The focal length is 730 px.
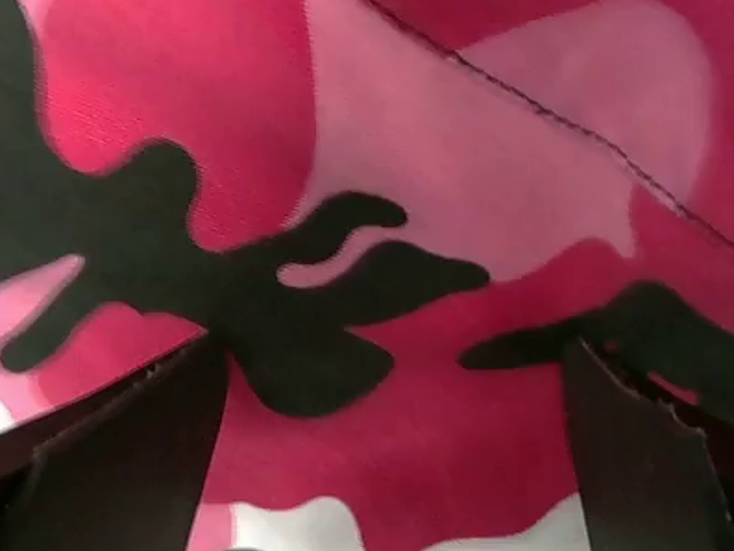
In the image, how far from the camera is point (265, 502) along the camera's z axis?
17.1 centimetres

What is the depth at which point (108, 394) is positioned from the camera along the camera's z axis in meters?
0.112

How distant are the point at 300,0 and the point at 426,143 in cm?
3.0

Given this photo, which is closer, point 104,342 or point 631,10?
point 631,10

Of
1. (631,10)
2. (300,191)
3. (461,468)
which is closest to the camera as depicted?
(631,10)

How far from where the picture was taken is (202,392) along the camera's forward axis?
5.35 inches

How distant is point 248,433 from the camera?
0.534ft

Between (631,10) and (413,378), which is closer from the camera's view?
(631,10)

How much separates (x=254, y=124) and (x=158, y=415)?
50 mm

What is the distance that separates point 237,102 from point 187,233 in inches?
1.18

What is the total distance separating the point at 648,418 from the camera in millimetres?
97

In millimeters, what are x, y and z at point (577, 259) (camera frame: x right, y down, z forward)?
(36, -3, 123)

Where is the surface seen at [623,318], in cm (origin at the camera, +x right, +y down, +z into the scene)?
(4.6, 0.8, 12.6)

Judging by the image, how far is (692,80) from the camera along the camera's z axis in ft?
0.345

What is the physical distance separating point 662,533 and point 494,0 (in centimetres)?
7.8

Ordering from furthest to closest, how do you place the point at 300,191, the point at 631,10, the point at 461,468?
1. the point at 461,468
2. the point at 300,191
3. the point at 631,10

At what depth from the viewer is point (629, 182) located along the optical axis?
0.376 feet

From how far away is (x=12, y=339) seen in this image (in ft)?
0.566

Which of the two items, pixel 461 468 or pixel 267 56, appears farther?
pixel 461 468

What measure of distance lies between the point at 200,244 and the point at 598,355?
78 millimetres

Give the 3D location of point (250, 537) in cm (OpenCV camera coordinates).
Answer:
(-2.8, 6.3, 17.7)

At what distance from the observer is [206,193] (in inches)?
5.34

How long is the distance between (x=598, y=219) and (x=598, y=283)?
0.48 inches
